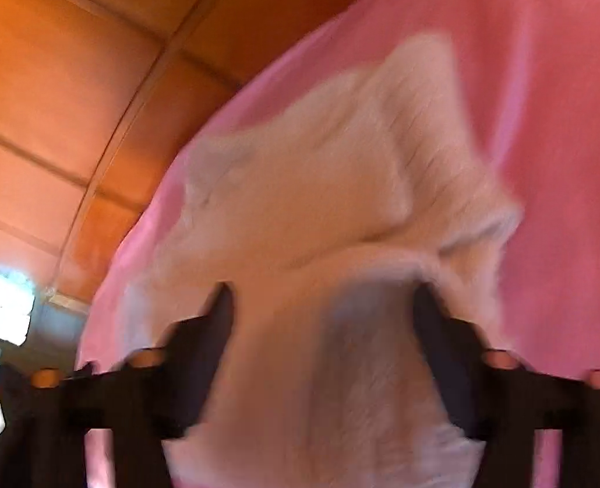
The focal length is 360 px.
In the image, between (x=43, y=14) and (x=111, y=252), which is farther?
(x=111, y=252)

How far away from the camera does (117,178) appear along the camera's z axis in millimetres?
620

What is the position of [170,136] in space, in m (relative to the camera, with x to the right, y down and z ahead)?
(-0.213, -0.170, 0.542)

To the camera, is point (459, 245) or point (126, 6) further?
point (126, 6)

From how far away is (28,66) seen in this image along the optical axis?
0.390 meters

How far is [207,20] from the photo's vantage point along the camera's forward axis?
0.377 metres

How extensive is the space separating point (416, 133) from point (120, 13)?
0.415m

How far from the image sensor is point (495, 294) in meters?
0.145

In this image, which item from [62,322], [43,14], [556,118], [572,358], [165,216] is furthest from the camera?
[62,322]

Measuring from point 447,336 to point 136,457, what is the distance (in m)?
0.077

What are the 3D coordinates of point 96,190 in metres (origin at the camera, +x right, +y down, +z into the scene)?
(-0.416, -0.097, 0.645)

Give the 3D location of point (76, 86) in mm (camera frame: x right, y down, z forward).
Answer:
(-353, -230, 440)

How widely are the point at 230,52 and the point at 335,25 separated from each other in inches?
5.95

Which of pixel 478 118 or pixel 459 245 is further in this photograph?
pixel 478 118

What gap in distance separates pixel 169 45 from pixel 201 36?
4.8 centimetres

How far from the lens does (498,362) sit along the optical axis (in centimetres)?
7.3

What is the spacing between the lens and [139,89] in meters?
0.460

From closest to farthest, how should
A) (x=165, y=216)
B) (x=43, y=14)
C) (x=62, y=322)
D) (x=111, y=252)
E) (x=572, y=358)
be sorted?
(x=572, y=358) → (x=43, y=14) → (x=165, y=216) → (x=111, y=252) → (x=62, y=322)

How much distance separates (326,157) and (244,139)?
128mm

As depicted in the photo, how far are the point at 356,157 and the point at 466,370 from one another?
0.159m

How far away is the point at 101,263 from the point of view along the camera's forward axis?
888mm

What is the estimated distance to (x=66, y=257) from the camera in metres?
0.867

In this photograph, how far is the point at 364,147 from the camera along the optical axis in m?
0.207
